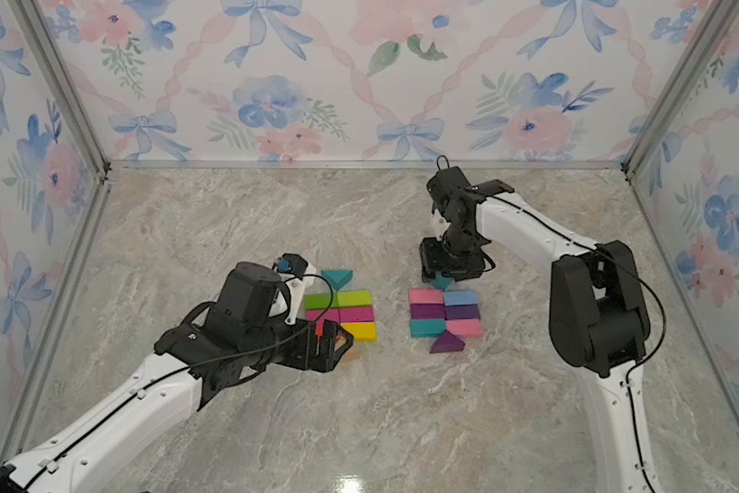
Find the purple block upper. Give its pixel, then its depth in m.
(420, 310), 0.998 m
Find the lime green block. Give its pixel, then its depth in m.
(348, 298), 1.011 m
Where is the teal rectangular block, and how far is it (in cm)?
(419, 328), 98.7 cm
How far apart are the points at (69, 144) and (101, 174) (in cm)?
10.8
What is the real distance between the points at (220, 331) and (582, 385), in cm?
42.5
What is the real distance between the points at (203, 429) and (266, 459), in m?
0.112
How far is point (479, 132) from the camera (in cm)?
120.6
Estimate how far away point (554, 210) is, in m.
1.159
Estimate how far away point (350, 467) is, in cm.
83.8
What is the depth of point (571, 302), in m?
0.608
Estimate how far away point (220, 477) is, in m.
0.826
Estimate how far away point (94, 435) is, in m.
0.479
